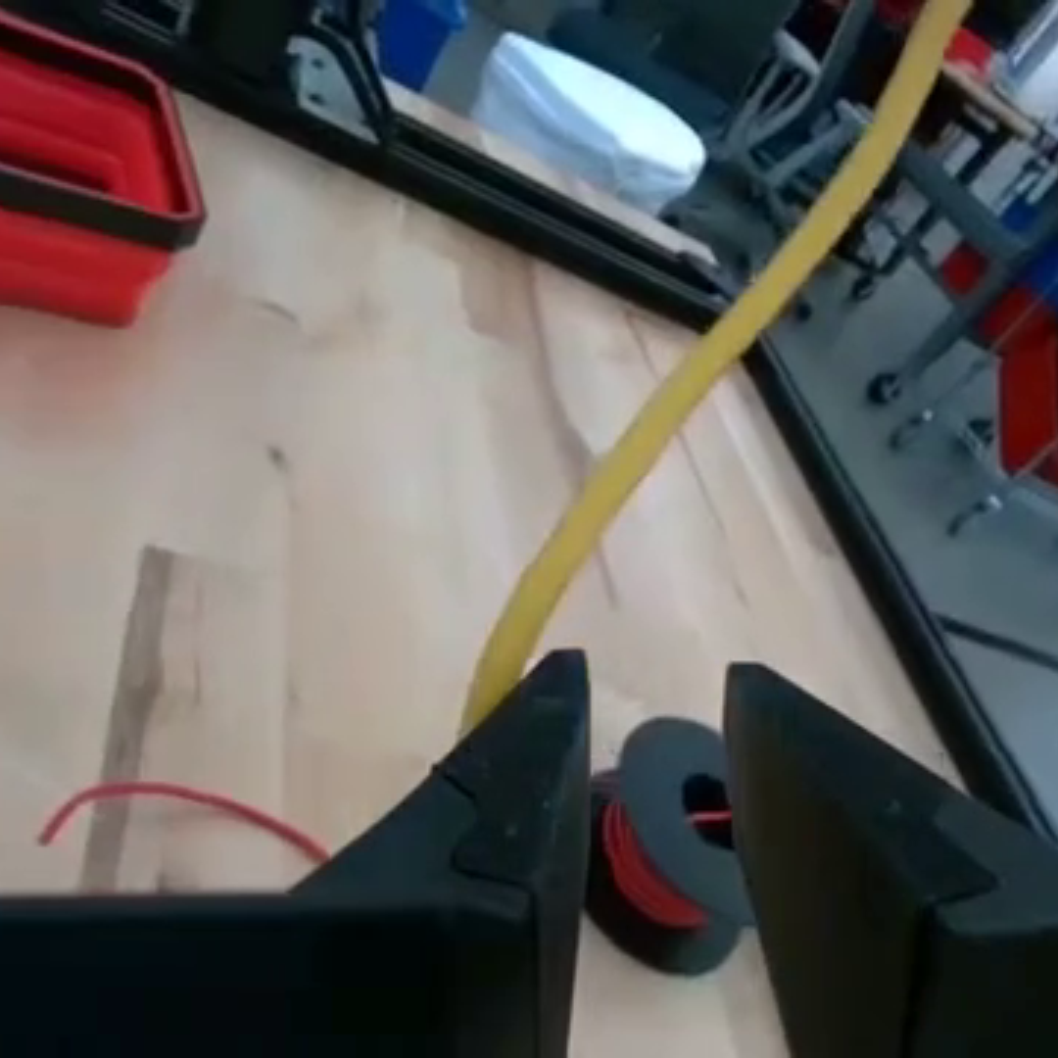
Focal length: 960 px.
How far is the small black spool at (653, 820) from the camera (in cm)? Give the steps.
True size ≈ 7.1 cm
Endpoints: (638, 728), (679, 974)
Apparent size = sqrt((679 - 638)^2 + (974 - 728)^2) = 249 px
Distance = focal length * true size / apparent size = 960 * 7.1 / 249 = 27.4 cm
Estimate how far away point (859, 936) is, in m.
0.069
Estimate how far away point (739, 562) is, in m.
0.463
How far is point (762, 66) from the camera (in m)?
2.705
